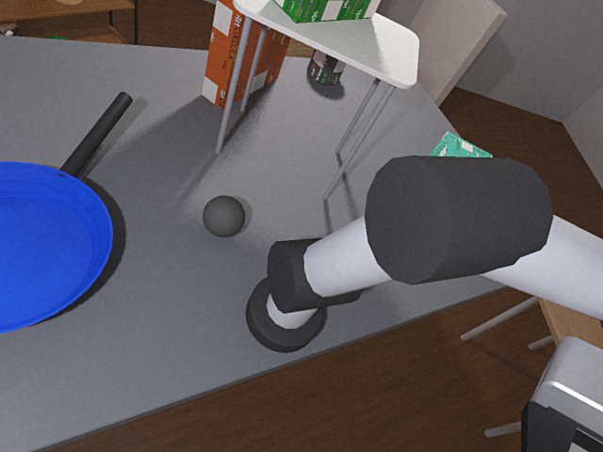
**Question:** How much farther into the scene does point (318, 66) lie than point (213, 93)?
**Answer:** around 153 mm

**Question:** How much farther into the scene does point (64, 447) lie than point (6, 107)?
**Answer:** around 455 mm

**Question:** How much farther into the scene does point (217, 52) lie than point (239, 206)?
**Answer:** around 119 mm

